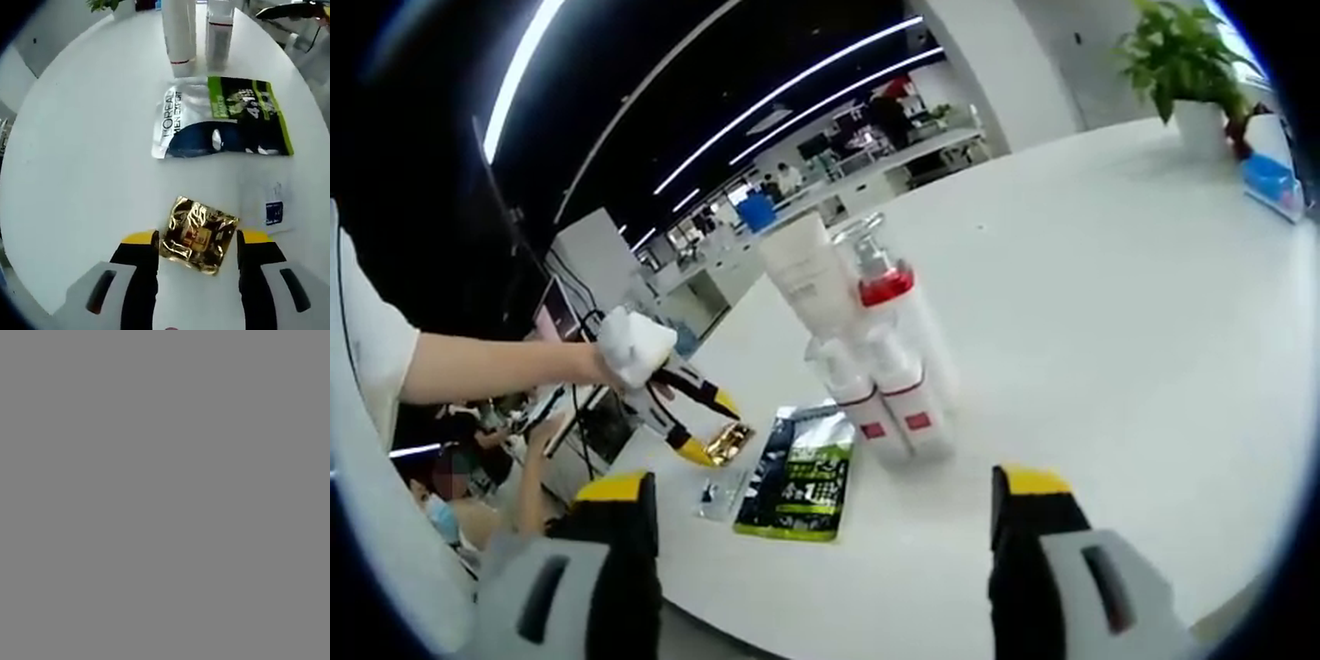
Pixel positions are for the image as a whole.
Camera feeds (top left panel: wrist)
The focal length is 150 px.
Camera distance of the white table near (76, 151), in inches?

That's 7 inches.

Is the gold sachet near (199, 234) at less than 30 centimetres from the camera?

yes

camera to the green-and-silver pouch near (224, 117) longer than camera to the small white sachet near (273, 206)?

yes

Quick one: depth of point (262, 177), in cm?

Approximately 12 centimetres.

